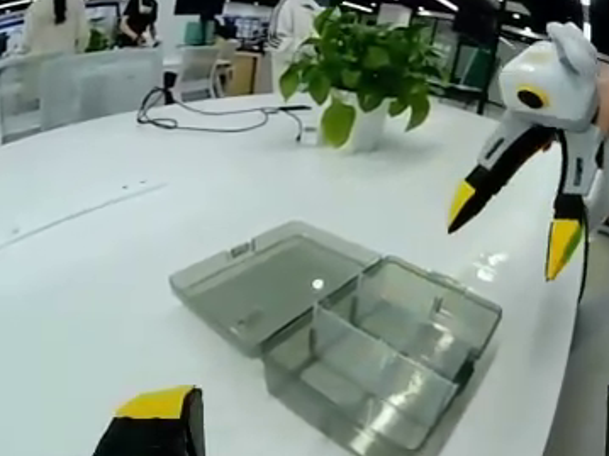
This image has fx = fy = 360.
(1) From the camera, how far is the box at 379,356?
a. 336 millimeters
b. 487 millimeters
c. 160 millimeters
d. 232 millimeters
Solution: d
(2) Is the spot at 224,234 nearer to the point the photo was taken from than the spot at 348,66?
a. No
b. Yes
Solution: b
(3) Tell me how far it is between the box at 379,356 and the spot at 158,180.
a. 217 millimeters
b. 452 millimeters
Solution: b
(4) I'd like the distance from the camera to the spot at 158,344.
a. 264 millimeters
b. 409 millimeters
c. 632 millimeters
Solution: a
(5) How far away from the viewer does the spot at 158,180 sit?
a. 1027 millimeters
b. 540 millimeters
Solution: b
(6) Estimate the camera's range to the spot at 452,155.
a. 829 millimeters
b. 559 millimeters
Solution: a
